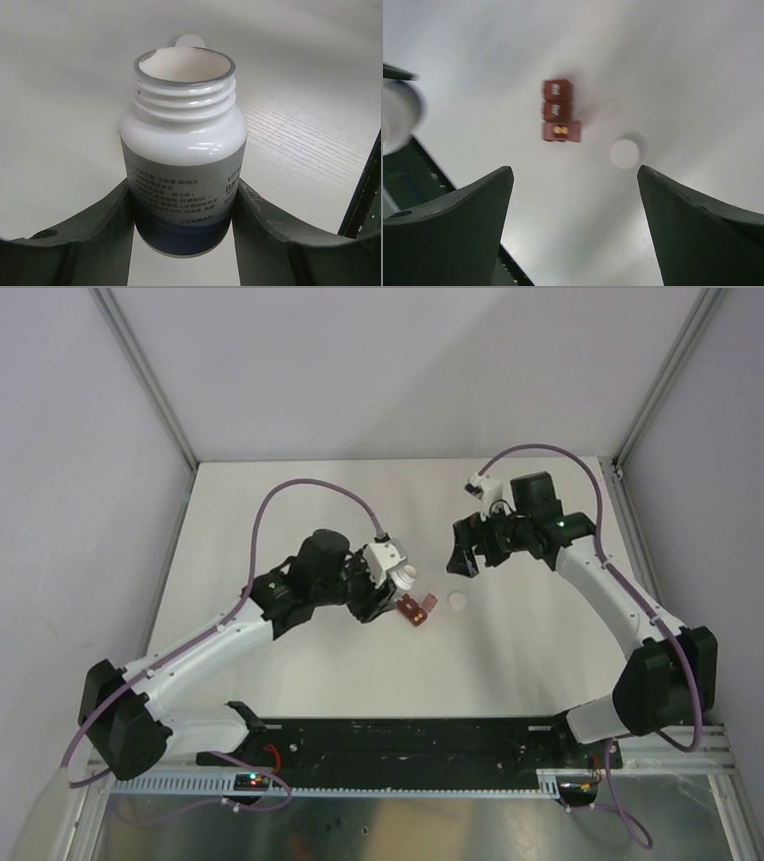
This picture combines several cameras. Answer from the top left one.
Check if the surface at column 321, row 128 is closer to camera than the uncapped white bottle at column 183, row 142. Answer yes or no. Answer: no
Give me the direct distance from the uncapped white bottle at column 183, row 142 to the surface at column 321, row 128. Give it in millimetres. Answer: 288 mm
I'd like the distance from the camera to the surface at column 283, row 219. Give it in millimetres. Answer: 88 mm
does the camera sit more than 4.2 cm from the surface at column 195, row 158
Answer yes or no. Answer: yes
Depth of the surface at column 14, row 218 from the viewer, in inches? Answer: 12.9 in
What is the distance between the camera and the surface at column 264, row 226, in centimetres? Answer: 8.2 cm
